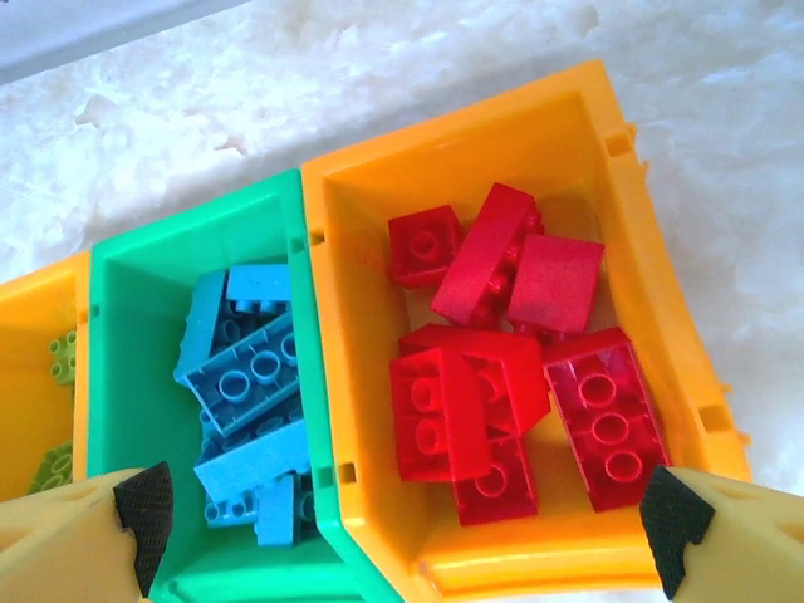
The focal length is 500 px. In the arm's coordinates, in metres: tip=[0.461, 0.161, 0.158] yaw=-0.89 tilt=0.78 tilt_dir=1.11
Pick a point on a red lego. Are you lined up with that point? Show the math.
Red lego: pixel (472, 292)
Spot straight below the gripper: (515, 459)
Offset right in the picture ~ -0.012 m
Offset up in the picture ~ 0.069 m
Picture right, in the arm's axes = (cos(yaw), sin(yaw)) = (cos(-0.89), sin(-0.89)) = (0.629, -0.777)
Picture up, in the arm's axes = (-sin(yaw), cos(yaw)) = (0.777, 0.629)
Move = offset right * picture right + offset up * picture up = -0.012 * (0.629, -0.777) + 0.069 * (0.777, 0.629) = (0.046, 0.053) m
Target = tip + move = (0.461, 0.161) + (0.046, 0.053) = (0.507, 0.214) m
Length of the move = sqrt(0.046**2 + 0.053**2) = 0.070 m
Lined up (within 0.02 m)? 0.070 >= 0.02, so no
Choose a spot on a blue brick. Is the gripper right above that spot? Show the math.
Blue brick: pixel (253, 376)
Spot straight below the gripper: (515, 459)
Offset right in the picture ~ -0.114 m
Offset up in the picture ~ 0.037 m
Picture right, in the arm's axes = (cos(yaw), sin(yaw)) = (cos(-0.89), sin(-0.89)) = (0.629, -0.777)
Picture up, in the arm's axes = (-sin(yaw), cos(yaw)) = (0.777, 0.629)
Move = offset right * picture right + offset up * picture up = -0.114 * (0.629, -0.777) + 0.037 * (0.777, 0.629) = (-0.043, 0.112) m
Target = tip + move = (0.461, 0.161) + (-0.043, 0.112) = (0.418, 0.273) m
Length of the move = sqrt((-0.043)**2 + 0.112**2) = 0.120 m
Lined up (within 0.02 m)? 0.120 >= 0.02, so no
